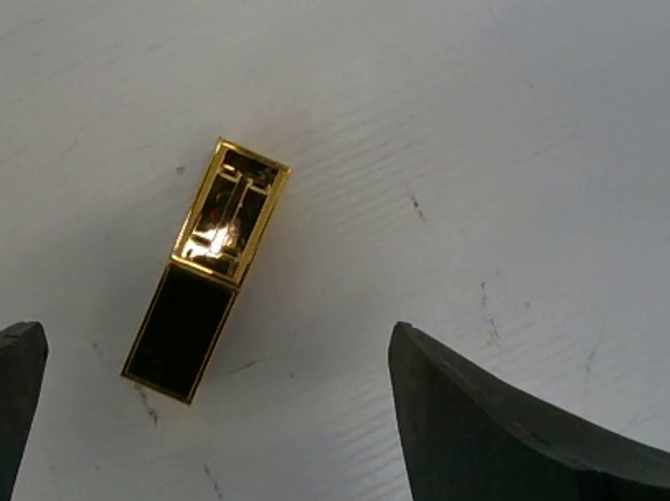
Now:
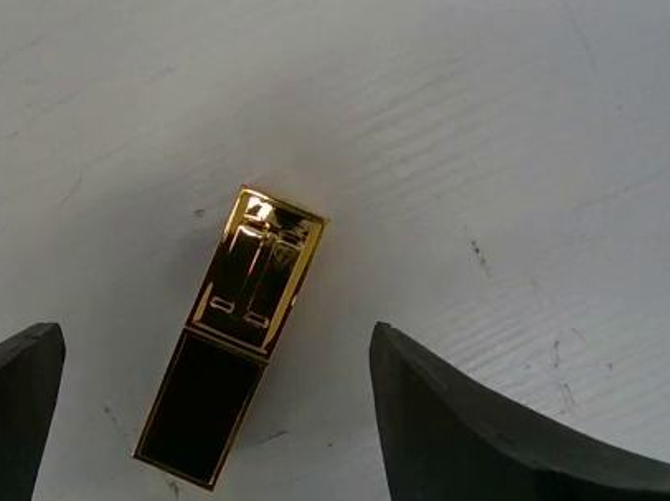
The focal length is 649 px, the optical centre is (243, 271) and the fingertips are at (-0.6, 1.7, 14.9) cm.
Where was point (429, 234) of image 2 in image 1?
[376, 187]
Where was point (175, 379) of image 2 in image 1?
[160, 304]
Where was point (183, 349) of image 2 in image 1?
[167, 278]
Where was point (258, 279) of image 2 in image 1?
[231, 218]
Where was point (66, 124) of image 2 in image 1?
[65, 91]
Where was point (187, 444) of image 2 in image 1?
[168, 363]
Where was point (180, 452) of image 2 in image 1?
[162, 370]
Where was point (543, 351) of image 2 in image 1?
[472, 291]
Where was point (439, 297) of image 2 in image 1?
[384, 240]
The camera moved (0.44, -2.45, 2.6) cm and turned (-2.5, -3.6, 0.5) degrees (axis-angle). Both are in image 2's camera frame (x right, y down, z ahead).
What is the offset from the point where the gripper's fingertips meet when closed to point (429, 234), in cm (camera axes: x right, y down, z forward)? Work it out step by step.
Same point in image 1: (376, 187)
Lens distortion: small
Without the rotation = (376, 187) rotated by (2.5, 3.6, -0.5) degrees = (419, 155)
Disparity in y = 155 − 234 = -79 px
Pixels from centre = 155 − 271 = -116 px
Depth = (focal length × move down − pixels from centre × move ahead) / disparity = (649 × (-2.45) − (-116) × 2.6) / (-79) = (-1590.05 − (-301.6)) / (-79) = -1288.45 / (-79) = 16.3 cm
Right of the camera = (x − centre x) × depth / focal length = (429 − 243) × 16.3 / 649 = 4.7 cm
Down from the camera = (y − centre y) × depth / focal length = (234 − 271) × 16.3 / 649 = -0.9 cm
From the fingertips = (right, down, depth) − fingertips = (4.7, -0.9, 16.3) − (-0.6, 1.7, 14.9) = (5.3, -2.6, 1.4) cm
Would the fingertips close on that exact spot? no
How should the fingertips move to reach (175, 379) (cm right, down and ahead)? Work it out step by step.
Same point in image 1: (160, 304)
Lens distortion: small
Without the rotation = (160, 304) rotated by (2.5, 3.6, -0.5) degrees = (201, 276)
Disparity in y = 276 − 379 = -103 px
Pixels from centre = 276 − 271 = 5 px
Depth = (focal length × move down − pixels from centre × move ahead) / disparity = (649 × (-2.45) − 5 × 2.6) / (-103) = (-1590.05 − 13) / (-103) = -1603.05 / (-103) = 15.6 cm
Right of the camera = (x − centre x) × depth / focal length = (175 − 243) × 15.6 / 649 = -1.6 cm
Down from the camera = (y − centre y) × depth / focal length = (379 − 271) × 15.6 / 649 = 2.6 cm
From the fingertips = (right, down, depth) − fingertips = (-1.6, 2.6, 15.6) − (-0.6, 1.7, 14.9) = (-1.0, 0.9, 0.7) cm
Would the fingertips close on that exact spot? maybe
